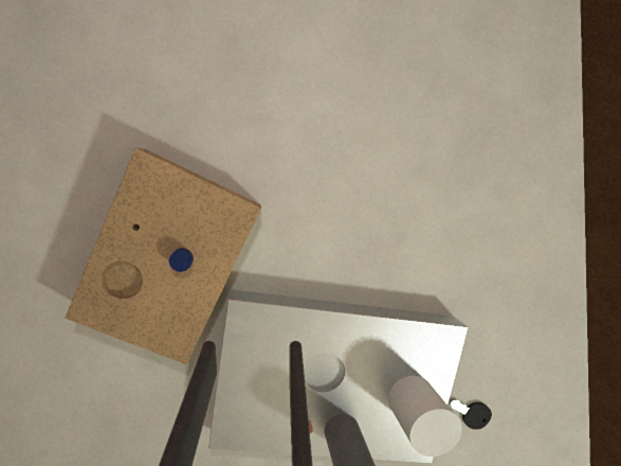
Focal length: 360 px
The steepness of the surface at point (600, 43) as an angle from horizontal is 90 deg.
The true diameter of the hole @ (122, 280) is 0.028 metres.
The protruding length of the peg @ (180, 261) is 0.009 metres.
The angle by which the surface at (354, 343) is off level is 0 deg.
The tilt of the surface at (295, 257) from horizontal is 0 deg.
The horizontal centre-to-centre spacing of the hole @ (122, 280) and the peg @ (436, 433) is 0.243 metres.
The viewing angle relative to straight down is 13 deg.
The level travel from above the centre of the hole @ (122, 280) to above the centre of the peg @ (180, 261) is 0.045 metres.
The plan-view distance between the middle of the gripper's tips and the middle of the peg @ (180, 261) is 0.049 metres.
